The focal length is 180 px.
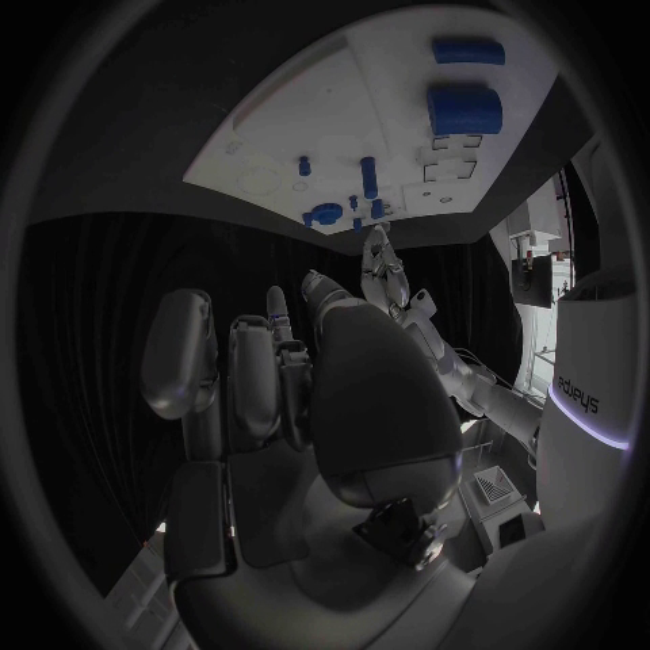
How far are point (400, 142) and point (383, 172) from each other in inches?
2.36

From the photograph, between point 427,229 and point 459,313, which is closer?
point 427,229

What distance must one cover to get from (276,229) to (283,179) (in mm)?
204

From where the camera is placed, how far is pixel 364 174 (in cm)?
17.5

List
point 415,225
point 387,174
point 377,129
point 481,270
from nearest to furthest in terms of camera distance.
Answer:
point 377,129, point 387,174, point 415,225, point 481,270

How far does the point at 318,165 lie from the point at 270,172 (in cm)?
6.6

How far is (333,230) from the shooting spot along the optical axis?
1.539 ft

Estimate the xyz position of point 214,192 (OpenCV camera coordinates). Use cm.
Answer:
(-15.9, -15.9, 22.0)

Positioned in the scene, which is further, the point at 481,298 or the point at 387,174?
the point at 481,298

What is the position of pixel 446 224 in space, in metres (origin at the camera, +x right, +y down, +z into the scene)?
(0.342, -0.218, 0.396)

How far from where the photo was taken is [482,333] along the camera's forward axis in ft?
3.377

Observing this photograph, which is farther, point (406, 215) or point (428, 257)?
point (428, 257)

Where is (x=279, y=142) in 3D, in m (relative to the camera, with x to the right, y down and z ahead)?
(-0.039, -0.139, 0.139)

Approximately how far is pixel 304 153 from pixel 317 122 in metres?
0.042

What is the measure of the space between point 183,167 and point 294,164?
138 mm

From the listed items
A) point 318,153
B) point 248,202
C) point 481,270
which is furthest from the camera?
point 481,270

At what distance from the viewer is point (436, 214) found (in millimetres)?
347

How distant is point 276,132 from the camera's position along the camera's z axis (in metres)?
0.125

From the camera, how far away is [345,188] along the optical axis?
0.856ft

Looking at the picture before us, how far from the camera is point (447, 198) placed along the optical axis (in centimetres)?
24.9

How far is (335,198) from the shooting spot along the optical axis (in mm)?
291

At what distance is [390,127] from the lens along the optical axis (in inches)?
5.35

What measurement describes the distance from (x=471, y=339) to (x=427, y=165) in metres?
1.333
